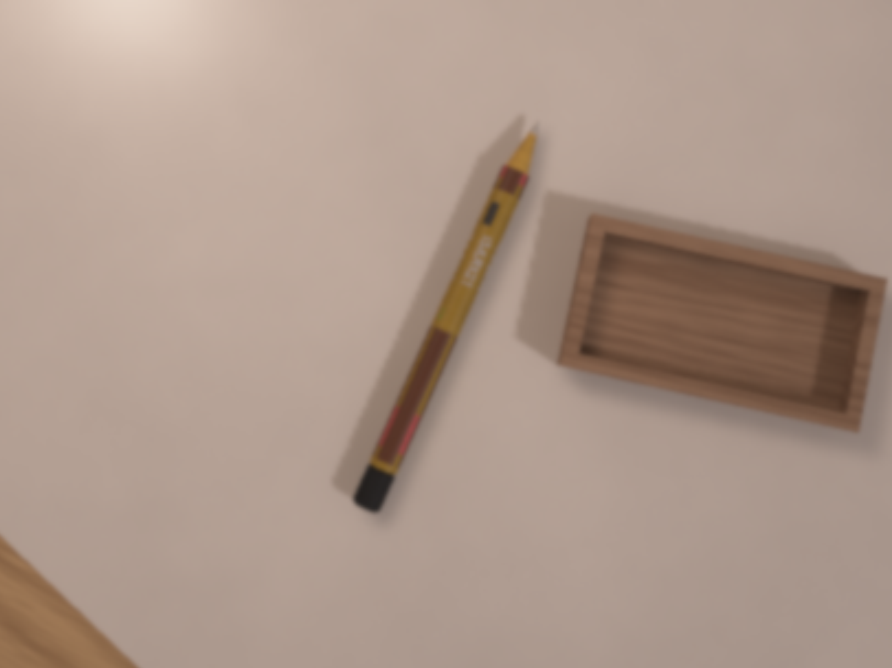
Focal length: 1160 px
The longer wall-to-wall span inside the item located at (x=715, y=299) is 3.1 in.
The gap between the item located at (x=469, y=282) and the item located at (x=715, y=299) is 0.8 in.
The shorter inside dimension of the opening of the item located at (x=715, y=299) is 1.4 in.
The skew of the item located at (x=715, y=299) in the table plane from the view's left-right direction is 13°.
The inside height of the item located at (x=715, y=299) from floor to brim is 0.3 in.
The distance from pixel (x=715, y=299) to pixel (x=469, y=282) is 2.9 in.
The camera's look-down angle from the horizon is 89°.
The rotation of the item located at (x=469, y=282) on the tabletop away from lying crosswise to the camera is 66°.
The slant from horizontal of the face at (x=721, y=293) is 0°.
